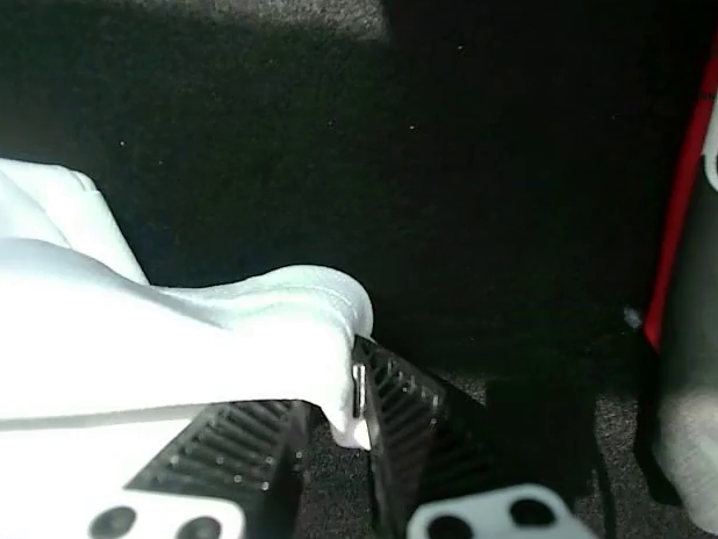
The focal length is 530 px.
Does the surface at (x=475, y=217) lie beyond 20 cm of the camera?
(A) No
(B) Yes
(A)
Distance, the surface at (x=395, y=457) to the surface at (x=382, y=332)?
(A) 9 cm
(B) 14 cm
(A)
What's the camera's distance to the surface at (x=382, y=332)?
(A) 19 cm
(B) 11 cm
(A)
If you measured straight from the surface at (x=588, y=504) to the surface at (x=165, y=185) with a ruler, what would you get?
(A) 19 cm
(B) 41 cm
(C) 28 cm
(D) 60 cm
(A)
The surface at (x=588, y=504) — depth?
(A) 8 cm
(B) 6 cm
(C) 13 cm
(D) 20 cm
(D)
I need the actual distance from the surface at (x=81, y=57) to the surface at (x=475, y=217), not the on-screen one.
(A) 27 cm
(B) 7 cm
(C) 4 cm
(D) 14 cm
(D)
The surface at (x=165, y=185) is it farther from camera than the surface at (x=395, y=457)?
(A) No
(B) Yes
(B)
